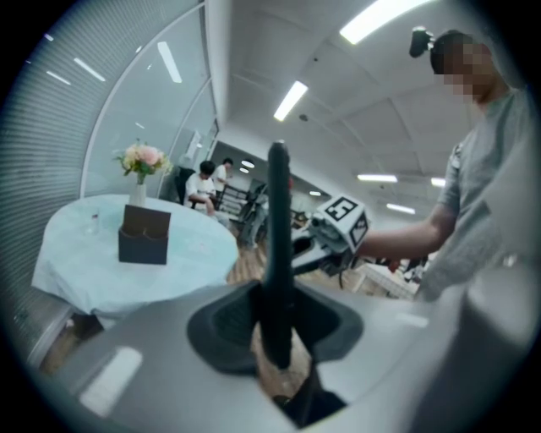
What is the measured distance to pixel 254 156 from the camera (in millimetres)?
3479

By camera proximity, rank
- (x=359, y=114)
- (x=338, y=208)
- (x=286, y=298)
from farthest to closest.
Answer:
(x=359, y=114), (x=338, y=208), (x=286, y=298)

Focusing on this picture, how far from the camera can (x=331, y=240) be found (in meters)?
0.211

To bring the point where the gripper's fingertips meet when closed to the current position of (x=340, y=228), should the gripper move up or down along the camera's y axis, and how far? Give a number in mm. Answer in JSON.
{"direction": "up", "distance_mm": 35}

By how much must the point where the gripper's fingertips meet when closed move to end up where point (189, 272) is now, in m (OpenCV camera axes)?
(-0.289, 0.138, 0.262)

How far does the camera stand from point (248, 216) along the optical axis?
2670 millimetres

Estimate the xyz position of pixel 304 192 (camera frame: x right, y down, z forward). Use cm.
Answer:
(131.8, -98.6, 496.4)

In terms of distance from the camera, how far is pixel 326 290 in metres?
0.082

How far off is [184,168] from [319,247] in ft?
7.276

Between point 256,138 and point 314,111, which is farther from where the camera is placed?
point 256,138

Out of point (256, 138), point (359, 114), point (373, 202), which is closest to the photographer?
point (359, 114)

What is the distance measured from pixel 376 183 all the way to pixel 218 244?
5.439 meters

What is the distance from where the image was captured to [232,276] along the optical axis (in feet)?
5.098

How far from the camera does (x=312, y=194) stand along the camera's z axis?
504.8 cm

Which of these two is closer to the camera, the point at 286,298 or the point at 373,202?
the point at 286,298

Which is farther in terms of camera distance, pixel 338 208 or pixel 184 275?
pixel 184 275

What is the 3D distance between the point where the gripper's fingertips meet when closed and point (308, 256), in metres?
0.111

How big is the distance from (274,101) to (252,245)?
3.704 metres

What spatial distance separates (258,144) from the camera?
339.5 cm

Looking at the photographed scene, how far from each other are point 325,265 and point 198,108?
7.812ft

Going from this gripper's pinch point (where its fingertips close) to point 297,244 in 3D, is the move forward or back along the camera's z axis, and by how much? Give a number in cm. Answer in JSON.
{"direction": "forward", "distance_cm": 14.5}

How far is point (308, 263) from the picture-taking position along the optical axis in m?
0.198

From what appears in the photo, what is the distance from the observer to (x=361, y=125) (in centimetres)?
241.4

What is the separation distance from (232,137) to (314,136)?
2496mm

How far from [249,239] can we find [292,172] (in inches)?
98.47

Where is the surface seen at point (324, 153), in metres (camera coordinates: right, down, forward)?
(1.743, -2.118, 3.817)

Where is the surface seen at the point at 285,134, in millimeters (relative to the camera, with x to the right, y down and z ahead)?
(404, -2493, 3421)
